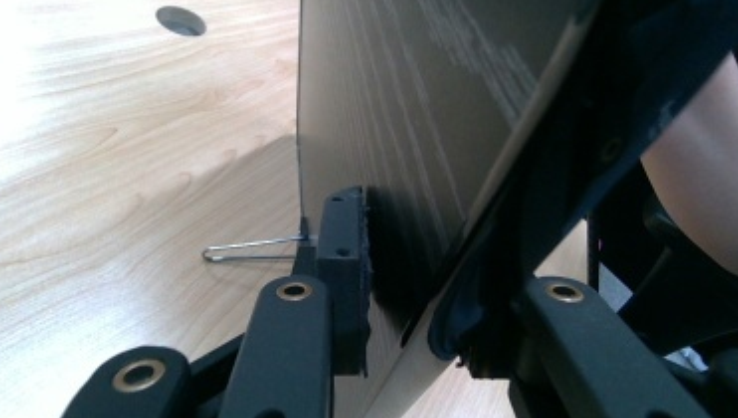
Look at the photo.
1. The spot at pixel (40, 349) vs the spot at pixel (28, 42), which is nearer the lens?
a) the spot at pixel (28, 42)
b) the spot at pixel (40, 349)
b
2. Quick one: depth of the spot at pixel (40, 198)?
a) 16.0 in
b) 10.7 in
b
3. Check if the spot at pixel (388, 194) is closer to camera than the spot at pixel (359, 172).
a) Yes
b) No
a
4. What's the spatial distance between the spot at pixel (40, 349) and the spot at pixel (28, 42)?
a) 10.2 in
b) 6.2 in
a
